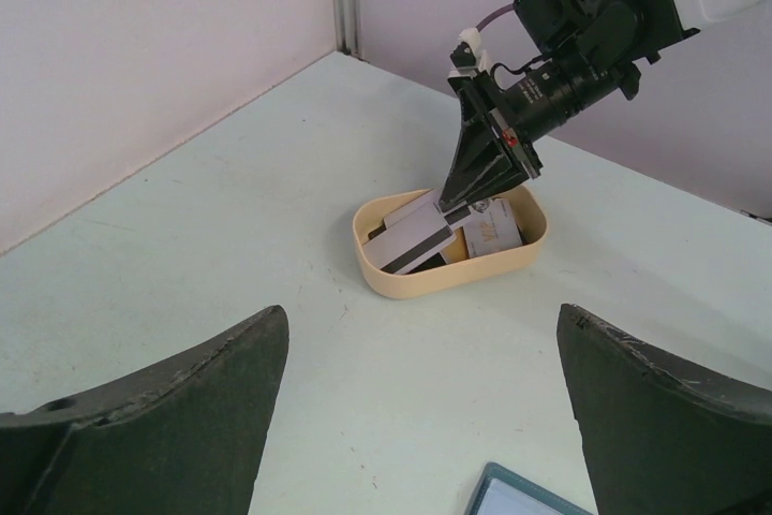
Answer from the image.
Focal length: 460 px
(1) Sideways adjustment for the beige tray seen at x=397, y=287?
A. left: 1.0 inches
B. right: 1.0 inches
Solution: A
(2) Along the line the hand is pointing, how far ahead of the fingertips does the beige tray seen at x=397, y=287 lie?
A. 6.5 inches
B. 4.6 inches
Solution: A
